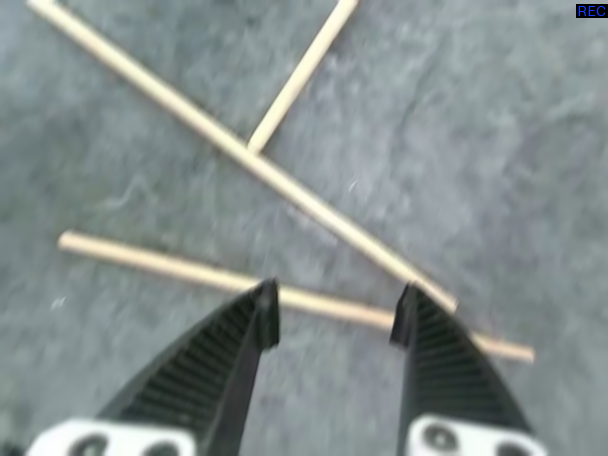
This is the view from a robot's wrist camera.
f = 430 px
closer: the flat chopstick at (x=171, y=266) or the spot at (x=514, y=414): The spot at (x=514, y=414)
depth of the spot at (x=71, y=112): 0.159 m
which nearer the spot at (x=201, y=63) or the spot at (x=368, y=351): The spot at (x=201, y=63)
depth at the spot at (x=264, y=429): 0.186 m
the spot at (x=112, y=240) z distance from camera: 0.168 m
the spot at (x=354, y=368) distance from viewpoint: 0.183 m
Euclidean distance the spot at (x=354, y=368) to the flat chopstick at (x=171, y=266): 0.087 m
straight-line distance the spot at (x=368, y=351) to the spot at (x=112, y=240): 0.113 m
